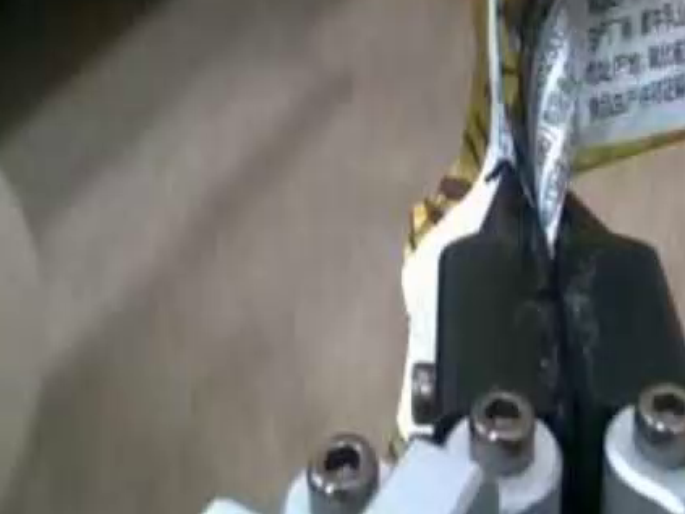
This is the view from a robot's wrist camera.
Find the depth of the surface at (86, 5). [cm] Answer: 101.6 cm.
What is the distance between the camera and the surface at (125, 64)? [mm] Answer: 885 mm.
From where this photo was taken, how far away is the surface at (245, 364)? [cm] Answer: 55.0 cm.
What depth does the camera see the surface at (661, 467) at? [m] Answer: 0.090 m.
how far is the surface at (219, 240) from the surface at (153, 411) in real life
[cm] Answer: 12.9 cm.
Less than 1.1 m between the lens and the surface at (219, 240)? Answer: Yes.
